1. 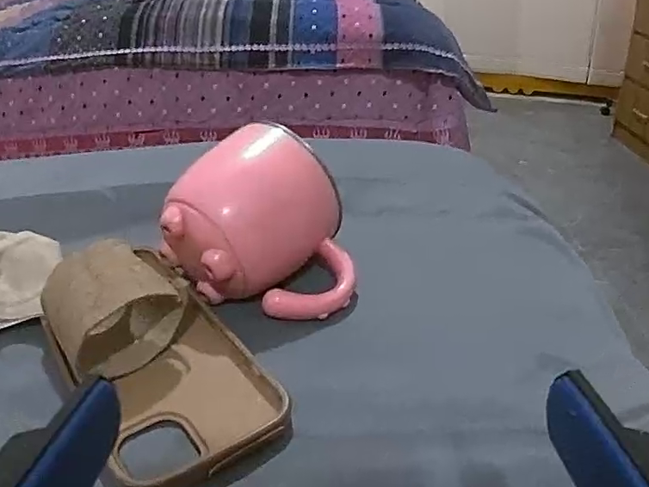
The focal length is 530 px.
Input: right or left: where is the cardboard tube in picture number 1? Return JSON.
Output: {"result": "left"}
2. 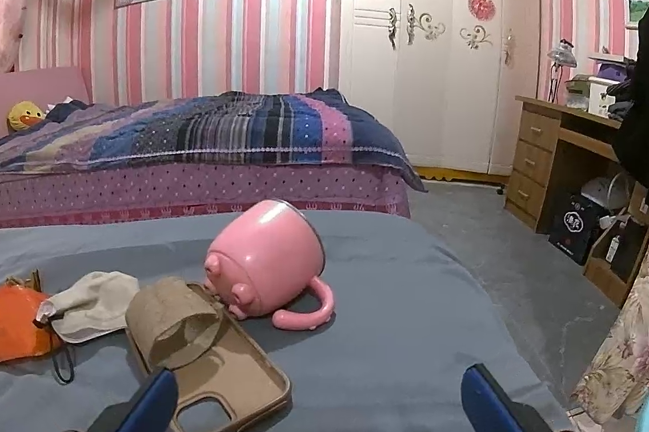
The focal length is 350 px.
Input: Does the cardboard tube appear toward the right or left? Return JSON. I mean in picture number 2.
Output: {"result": "left"}
